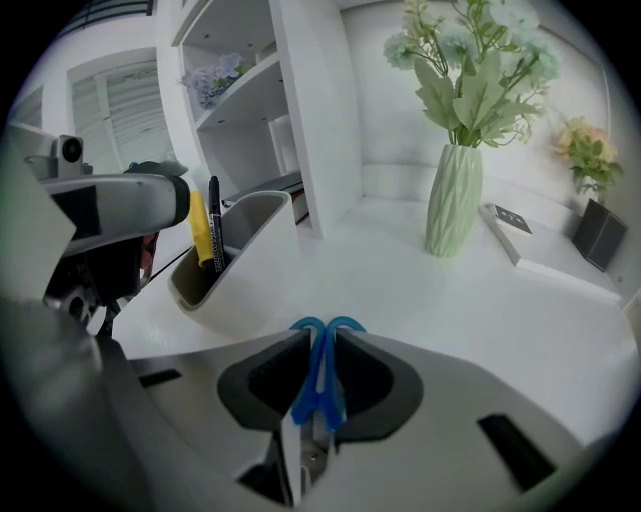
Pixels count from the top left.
Prompt: Find a pen. Give the pixel, then the depth in metres.
Response: (215, 225), 0.125 meters

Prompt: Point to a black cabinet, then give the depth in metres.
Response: I'd need a view that shows the black cabinet, and this one doesn't.

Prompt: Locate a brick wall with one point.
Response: This photo doesn't show any brick wall.

Prompt: Give a pixel on the holder, and its distance along the optical axis in metres.
Response: (251, 251), 0.101 meters

